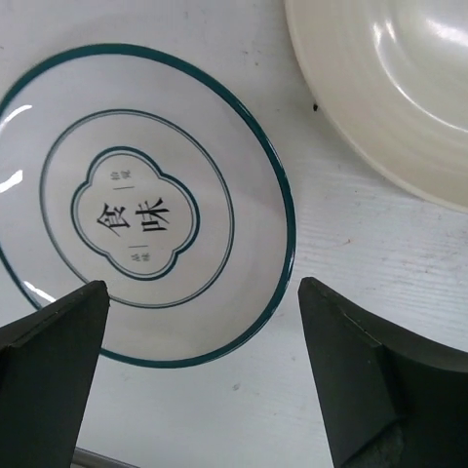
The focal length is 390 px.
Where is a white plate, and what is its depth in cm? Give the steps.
Position in the image: (133, 177)
Edge pixels: (0, 104), (278, 301)
Apparent size = √((278 - 0)² + (301 - 104)²) = 341 px
Actual size ≈ 18.1 cm
Depth = focal length × actual size / apparent size = 390 × 18.1 / 341 = 20.7 cm
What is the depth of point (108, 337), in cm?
25.3
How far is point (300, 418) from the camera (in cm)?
25.9
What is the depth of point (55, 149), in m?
0.215
